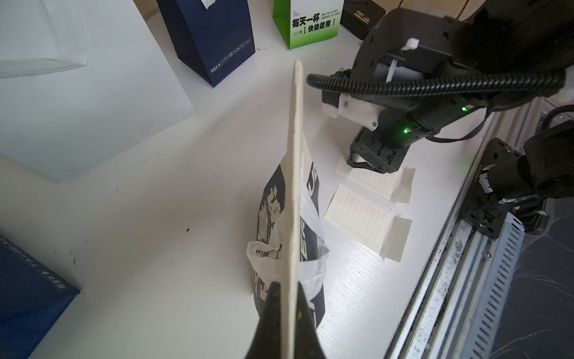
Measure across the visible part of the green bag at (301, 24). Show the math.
Actual span: about 13.5 cm
Edges: (276, 24), (339, 24)
Apparent span = 339 - 276 = 63 px
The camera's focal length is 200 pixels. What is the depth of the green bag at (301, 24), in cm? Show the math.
Distance = focal length * actual span / apparent span = 200 * 13.5 / 63 = 42.9 cm
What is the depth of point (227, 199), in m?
0.33
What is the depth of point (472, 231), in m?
0.36
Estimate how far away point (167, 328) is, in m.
0.27
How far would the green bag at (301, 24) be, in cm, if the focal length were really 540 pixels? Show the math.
Distance = focal length * actual span / apparent span = 540 * 13.5 / 63 = 115.7 cm
